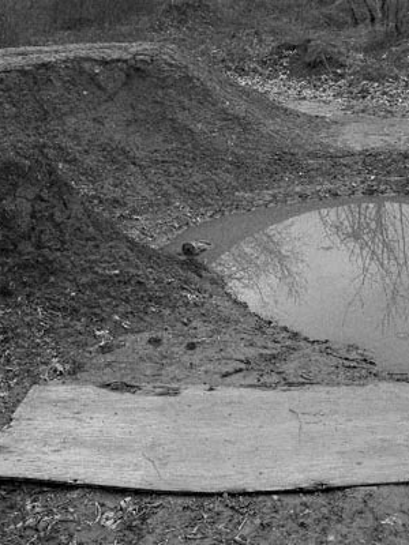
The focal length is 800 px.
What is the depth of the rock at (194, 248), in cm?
639.1
